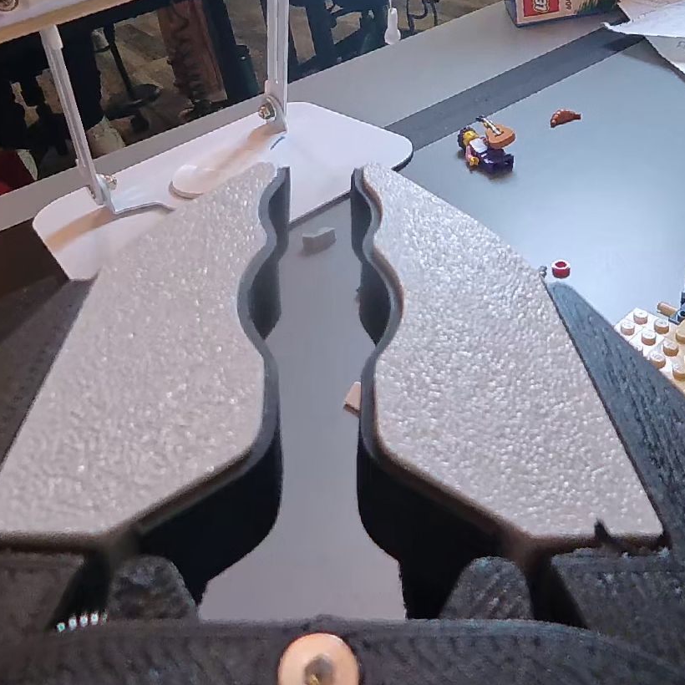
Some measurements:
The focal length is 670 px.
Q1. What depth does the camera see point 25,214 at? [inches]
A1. 18.1

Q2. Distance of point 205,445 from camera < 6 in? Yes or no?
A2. Yes

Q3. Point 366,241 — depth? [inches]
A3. 4.1

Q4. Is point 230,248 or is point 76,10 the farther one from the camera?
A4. point 76,10

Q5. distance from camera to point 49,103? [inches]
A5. 86.4

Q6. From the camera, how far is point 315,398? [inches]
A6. 11.1

